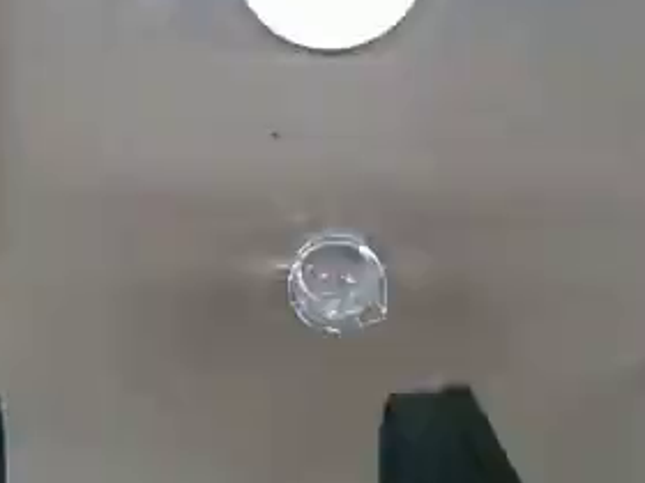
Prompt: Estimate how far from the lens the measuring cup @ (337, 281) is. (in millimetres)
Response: 626mm

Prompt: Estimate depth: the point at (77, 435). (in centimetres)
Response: 64.3cm

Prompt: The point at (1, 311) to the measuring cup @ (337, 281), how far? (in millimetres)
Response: 235mm

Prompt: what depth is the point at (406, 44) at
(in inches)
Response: 23.2in

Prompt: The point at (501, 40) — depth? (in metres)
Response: 0.591m

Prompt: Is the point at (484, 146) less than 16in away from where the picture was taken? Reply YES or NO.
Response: NO

